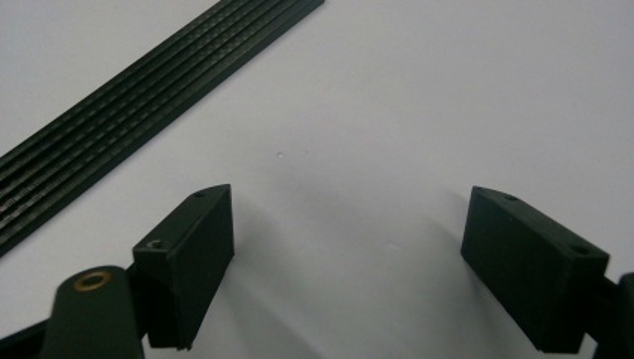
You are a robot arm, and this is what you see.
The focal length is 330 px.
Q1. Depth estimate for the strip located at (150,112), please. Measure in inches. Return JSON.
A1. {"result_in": 5.1}

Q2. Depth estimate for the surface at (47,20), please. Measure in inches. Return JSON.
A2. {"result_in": 6.5}

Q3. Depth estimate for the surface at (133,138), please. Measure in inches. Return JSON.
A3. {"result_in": 4.9}

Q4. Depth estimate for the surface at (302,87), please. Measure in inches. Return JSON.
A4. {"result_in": 5.5}

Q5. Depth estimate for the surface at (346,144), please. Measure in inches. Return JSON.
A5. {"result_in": 4.9}

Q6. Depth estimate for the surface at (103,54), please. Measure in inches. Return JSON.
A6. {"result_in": 6.0}

